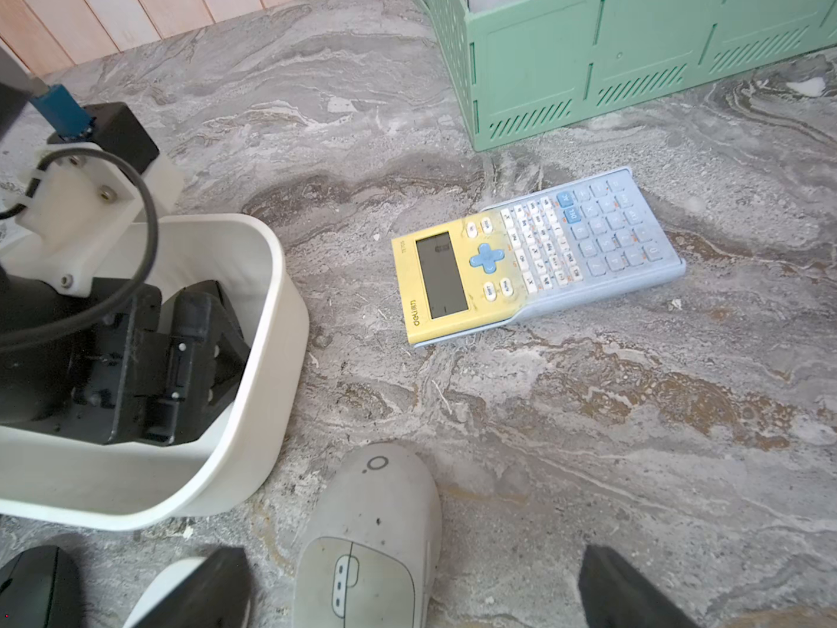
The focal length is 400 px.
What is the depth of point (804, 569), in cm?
17.3
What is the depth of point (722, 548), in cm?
18.1
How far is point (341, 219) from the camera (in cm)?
31.7
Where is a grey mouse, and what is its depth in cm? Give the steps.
Position in the image: (371, 549)
Opposite edges: (299, 561), (430, 588)
Apparent span = sqrt((430 - 299)^2 + (588 - 561)^2) = 134 px
Physical span: about 6.2 cm
Depth = focal length * physical span / apparent span = 400 * 6.2 / 134 = 18.5 cm
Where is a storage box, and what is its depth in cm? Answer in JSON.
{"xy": [552, 60], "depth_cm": 26.6}
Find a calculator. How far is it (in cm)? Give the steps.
Position in the image: (559, 249)
Opposite edges: (400, 291), (657, 221)
Apparent span = sqrt((657 - 400)^2 + (291 - 221)^2) = 266 px
Physical span: about 16.3 cm
Depth = focal length * physical span / apparent span = 400 * 16.3 / 266 = 24.5 cm
